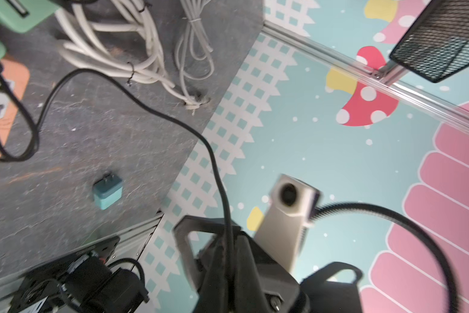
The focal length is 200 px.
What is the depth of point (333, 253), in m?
0.599
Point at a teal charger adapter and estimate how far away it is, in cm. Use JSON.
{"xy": [107, 188], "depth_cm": 34.6}
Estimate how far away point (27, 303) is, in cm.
32.3
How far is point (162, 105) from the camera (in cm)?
41.1
